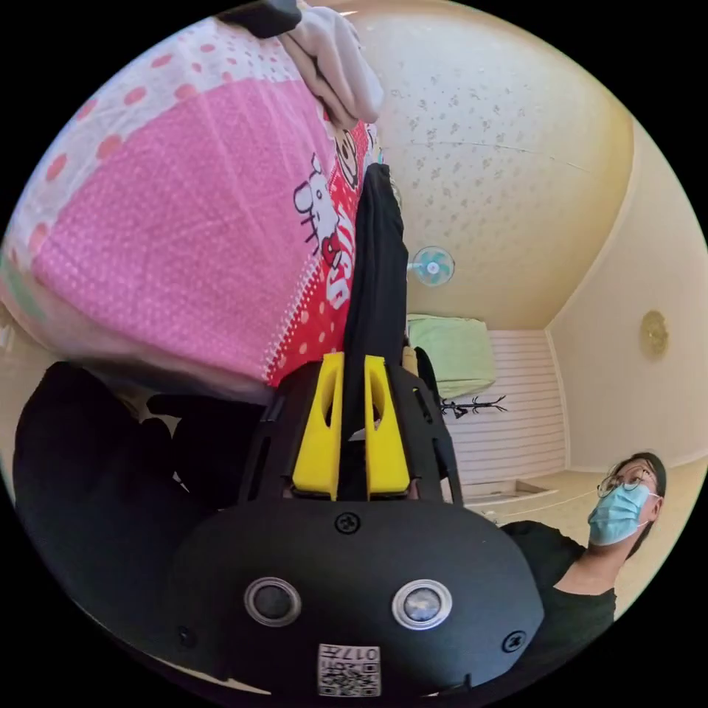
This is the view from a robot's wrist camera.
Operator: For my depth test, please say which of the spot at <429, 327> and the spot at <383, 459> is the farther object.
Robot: spot at <429, 327>
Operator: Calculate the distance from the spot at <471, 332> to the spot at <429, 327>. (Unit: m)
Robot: 0.55
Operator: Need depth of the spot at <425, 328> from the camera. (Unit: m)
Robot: 2.41
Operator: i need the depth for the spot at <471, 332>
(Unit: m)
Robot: 2.36
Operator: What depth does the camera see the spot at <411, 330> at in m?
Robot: 2.39
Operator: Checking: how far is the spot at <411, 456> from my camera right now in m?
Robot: 0.07
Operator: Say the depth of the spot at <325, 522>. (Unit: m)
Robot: 0.05
